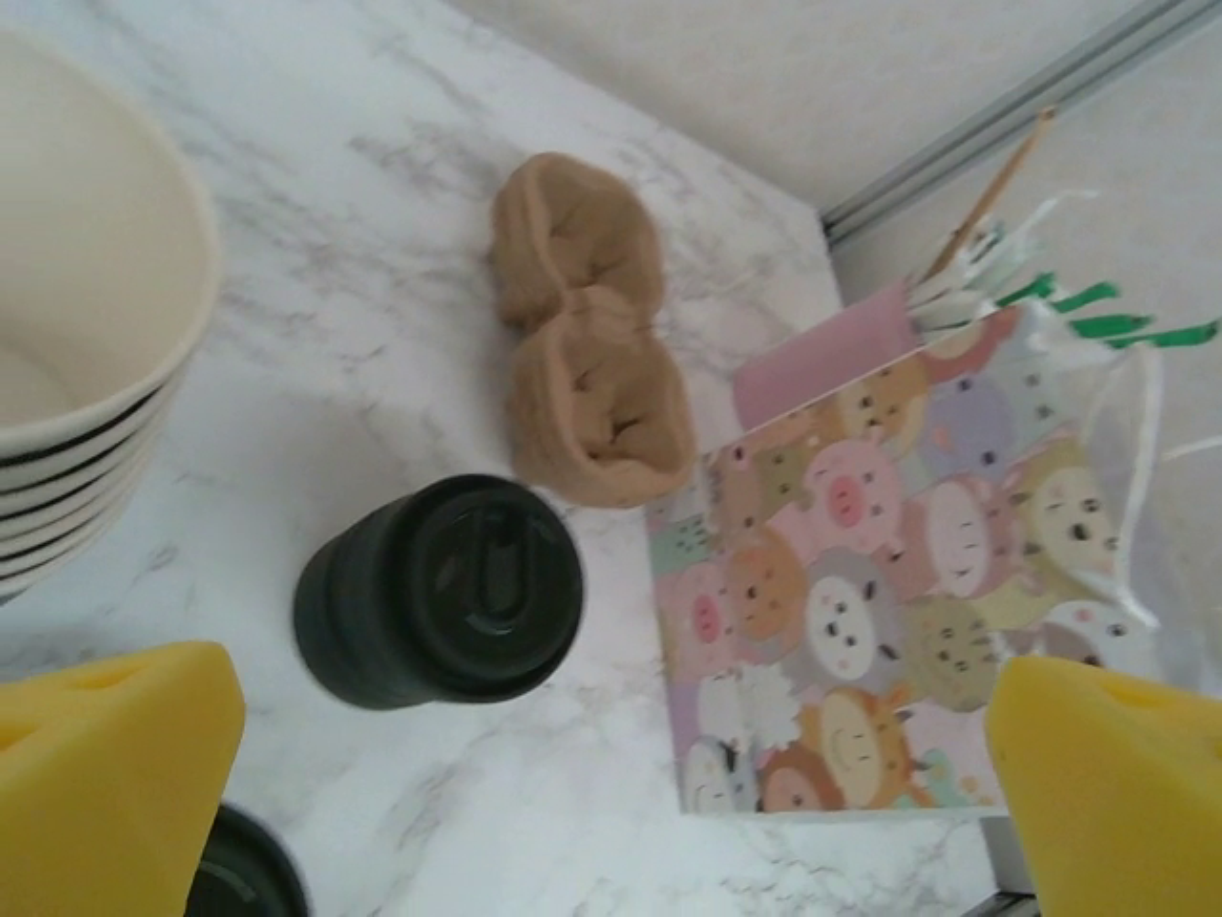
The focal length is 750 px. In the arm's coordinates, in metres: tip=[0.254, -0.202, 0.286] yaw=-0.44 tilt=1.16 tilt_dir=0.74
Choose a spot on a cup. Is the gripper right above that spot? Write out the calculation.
Cup: pixel (447, 597)
Going straight down, the gripper lands at: (138, 789)
Error right in the image ≈ 0.061 m
Error up in the image ≈ 0.064 m
Image right, in the arm's axes = (cos(yaw), sin(yaw)) = (cos(-0.44), sin(-0.44)) = (0.905, -0.426)
Image up, in the arm's axes = (-sin(yaw), cos(yaw)) = (0.426, 0.905)
Move = error right × image right + error up × image up = 0.061 × (0.905, -0.426) + 0.064 × (0.426, 0.905) = (0.082, 0.032) m
Goal = tip + move = (0.254, -0.202) + (0.082, 0.032) = (0.336, -0.170) m
Distance to move = √(0.082² + 0.032²) = 0.088 m
Lined up (within 0.02 m)? 0.088 ≥ 0.02, so no
